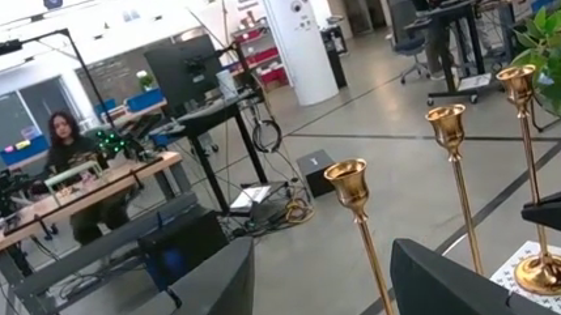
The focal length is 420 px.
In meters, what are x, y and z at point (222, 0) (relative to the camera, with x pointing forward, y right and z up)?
(5.561, -0.735, 2.010)

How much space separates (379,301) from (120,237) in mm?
1607

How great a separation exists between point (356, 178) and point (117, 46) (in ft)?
18.034

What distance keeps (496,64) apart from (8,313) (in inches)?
203.75

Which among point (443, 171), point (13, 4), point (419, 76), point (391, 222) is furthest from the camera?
point (419, 76)

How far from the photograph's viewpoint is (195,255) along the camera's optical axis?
260.6 centimetres

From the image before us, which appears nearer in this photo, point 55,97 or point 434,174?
point 434,174

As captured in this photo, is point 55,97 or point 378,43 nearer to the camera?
point 55,97

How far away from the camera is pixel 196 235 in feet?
8.537

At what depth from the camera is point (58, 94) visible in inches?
193.66

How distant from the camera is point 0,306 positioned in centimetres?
359.4

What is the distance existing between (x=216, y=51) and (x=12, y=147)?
3.004 m

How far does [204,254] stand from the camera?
2.639 m

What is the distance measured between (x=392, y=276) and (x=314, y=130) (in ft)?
17.038

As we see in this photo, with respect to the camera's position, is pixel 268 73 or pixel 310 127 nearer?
pixel 310 127

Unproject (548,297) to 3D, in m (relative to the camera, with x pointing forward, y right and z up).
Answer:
(0.437, 0.287, -0.150)

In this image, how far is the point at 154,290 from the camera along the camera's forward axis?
2.918 meters

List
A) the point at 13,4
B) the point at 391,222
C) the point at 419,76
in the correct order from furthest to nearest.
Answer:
the point at 419,76, the point at 13,4, the point at 391,222

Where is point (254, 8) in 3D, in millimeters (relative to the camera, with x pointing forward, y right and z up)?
(5801, -347, 1994)

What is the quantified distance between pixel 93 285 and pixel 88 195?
2.075 ft

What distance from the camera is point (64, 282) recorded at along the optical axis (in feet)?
9.185

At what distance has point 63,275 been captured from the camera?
2.537 m

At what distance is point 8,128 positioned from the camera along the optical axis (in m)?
4.859
